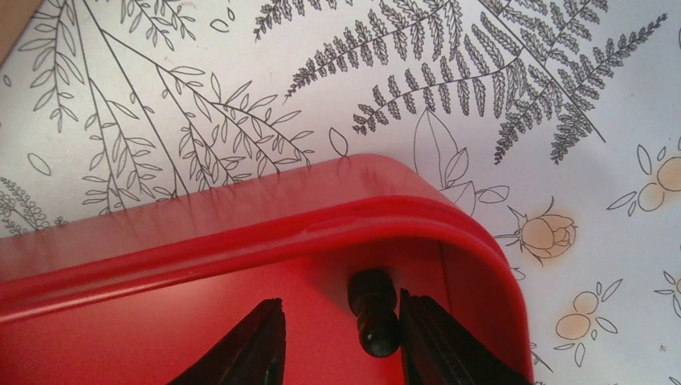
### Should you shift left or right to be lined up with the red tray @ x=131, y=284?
left

